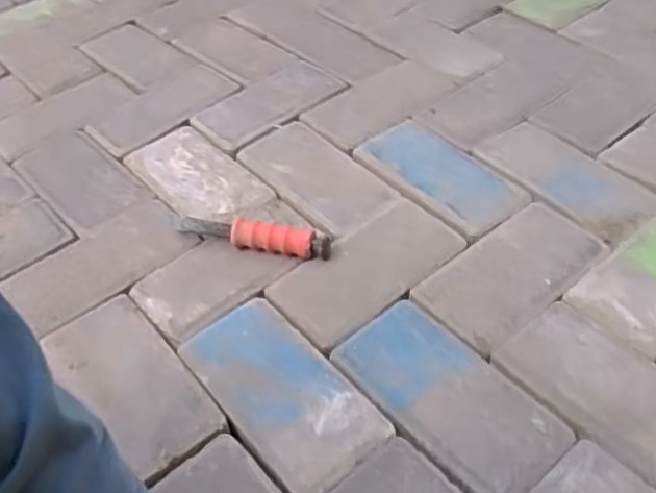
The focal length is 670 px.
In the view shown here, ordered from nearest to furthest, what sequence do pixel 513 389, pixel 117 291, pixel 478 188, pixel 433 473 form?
1. pixel 433 473
2. pixel 513 389
3. pixel 117 291
4. pixel 478 188

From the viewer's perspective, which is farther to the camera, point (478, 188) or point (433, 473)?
point (478, 188)

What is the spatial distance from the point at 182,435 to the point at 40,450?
0.979 feet

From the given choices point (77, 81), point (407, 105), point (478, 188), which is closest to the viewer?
point (478, 188)

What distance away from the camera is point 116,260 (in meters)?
0.739

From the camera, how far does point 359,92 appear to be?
0.934 metres

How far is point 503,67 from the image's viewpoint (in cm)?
97.0

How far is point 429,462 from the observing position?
1.793ft

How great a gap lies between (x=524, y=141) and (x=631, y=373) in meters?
0.348

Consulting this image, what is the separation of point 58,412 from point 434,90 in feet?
2.473

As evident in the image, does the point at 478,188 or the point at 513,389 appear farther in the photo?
the point at 478,188

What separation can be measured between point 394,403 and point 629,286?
0.893 ft

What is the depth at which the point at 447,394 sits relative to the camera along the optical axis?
23.27 inches

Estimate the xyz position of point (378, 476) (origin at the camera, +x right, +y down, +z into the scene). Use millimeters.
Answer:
(41, 186, 536)

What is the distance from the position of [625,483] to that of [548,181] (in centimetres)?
37.6

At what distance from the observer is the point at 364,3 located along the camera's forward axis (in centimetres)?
111.1

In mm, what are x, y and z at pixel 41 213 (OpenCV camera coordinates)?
(-346, -40, 806)

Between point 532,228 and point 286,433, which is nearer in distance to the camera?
point 286,433

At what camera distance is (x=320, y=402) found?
0.593 meters

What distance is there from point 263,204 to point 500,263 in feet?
0.918

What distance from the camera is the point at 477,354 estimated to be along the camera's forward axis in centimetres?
61.7

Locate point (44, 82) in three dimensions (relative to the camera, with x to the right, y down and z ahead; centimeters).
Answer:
(-42.9, -24.7, 100.9)

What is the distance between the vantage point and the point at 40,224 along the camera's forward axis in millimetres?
789
